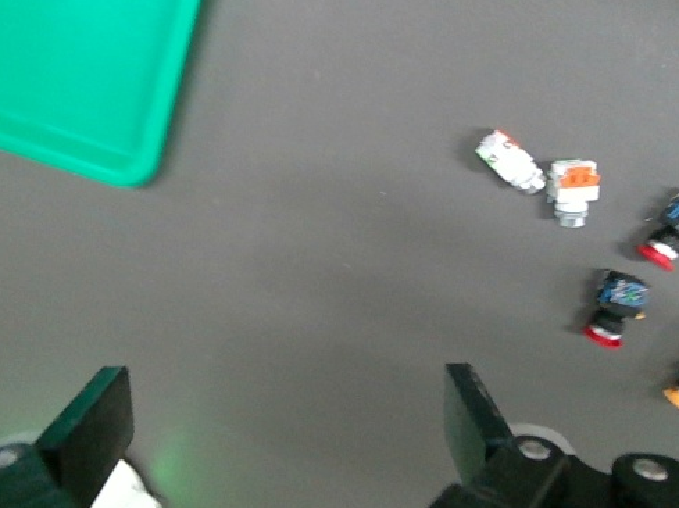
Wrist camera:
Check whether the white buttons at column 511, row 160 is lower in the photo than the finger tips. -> no
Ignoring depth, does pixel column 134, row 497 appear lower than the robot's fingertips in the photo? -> yes
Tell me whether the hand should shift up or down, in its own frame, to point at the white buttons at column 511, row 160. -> up
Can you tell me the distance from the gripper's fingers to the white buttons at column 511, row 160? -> 0.376 meters
